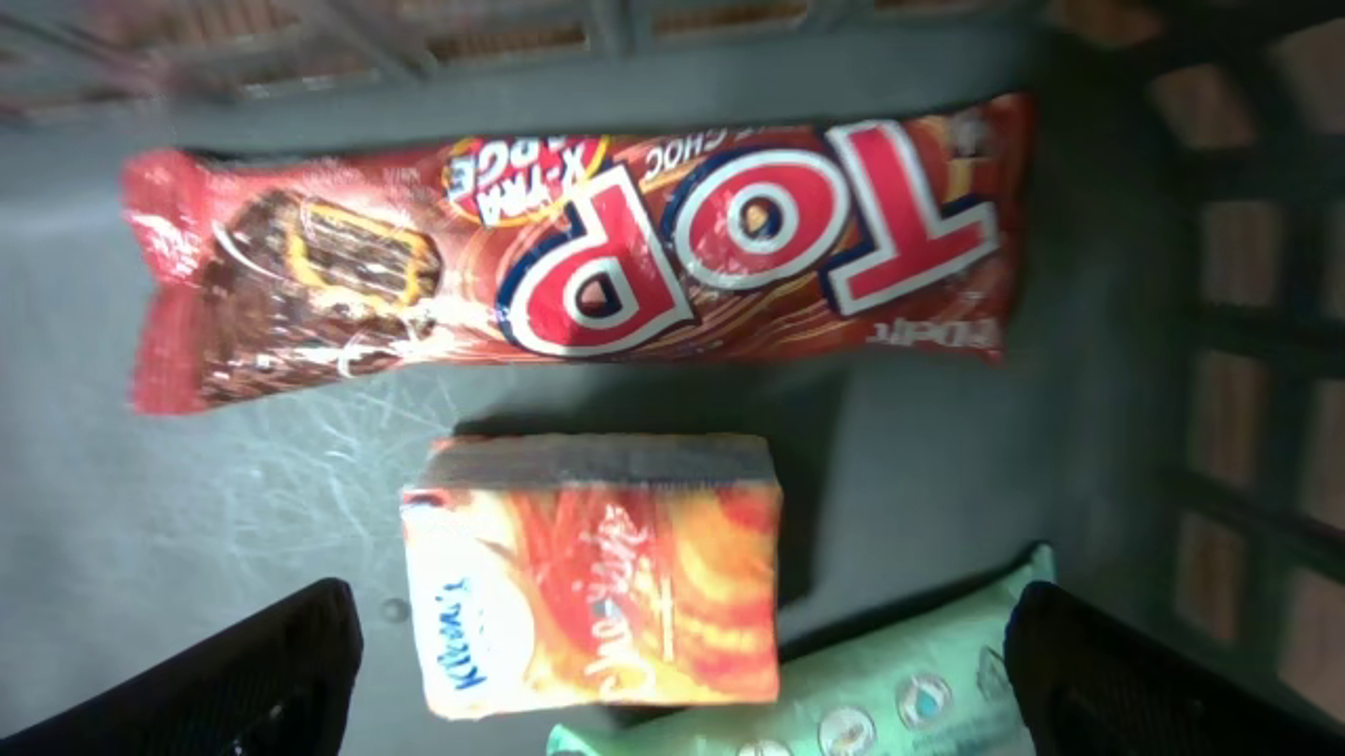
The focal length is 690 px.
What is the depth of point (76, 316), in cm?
14.2
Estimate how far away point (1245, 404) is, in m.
0.131
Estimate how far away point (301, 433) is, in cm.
15.1
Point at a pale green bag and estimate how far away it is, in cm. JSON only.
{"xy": [904, 691], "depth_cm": 15.2}
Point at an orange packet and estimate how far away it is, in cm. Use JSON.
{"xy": [591, 538], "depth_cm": 12.9}
